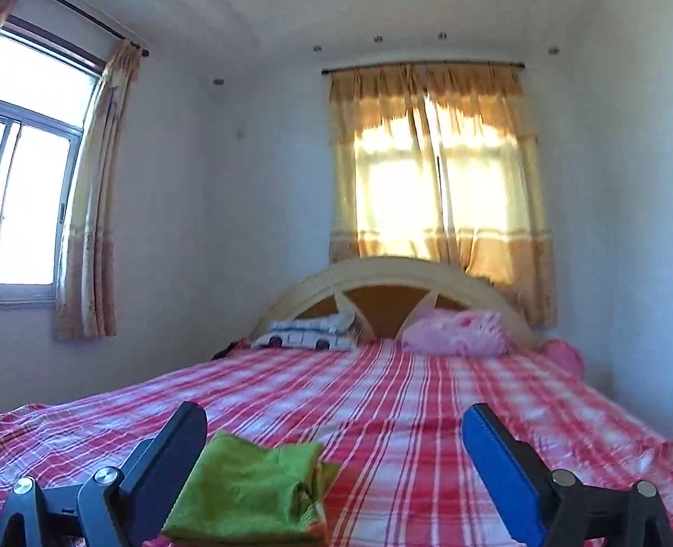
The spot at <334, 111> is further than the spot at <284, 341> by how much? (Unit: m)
0.44 m

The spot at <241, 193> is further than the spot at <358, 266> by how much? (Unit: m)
0.35 m

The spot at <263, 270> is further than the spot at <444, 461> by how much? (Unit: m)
1.88 m

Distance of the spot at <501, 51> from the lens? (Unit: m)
2.02 m

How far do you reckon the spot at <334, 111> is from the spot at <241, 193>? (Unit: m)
0.94 m

